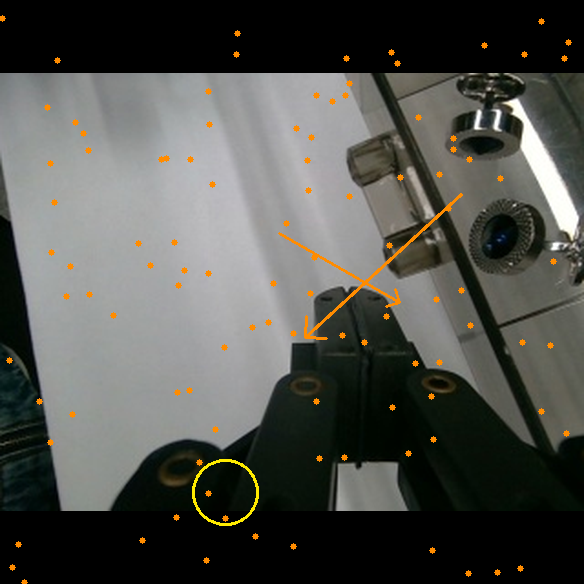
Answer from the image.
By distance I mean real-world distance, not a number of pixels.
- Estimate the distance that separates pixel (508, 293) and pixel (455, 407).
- 0.121 m.
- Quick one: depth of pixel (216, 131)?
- 0.199 m.
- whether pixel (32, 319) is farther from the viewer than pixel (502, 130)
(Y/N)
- Y.
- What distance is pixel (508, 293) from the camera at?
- 0.163 m.
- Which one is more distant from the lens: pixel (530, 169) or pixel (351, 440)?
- Pixel (530, 169).
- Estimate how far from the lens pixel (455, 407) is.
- 0.063 m.
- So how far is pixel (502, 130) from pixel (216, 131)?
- 0.145 m.
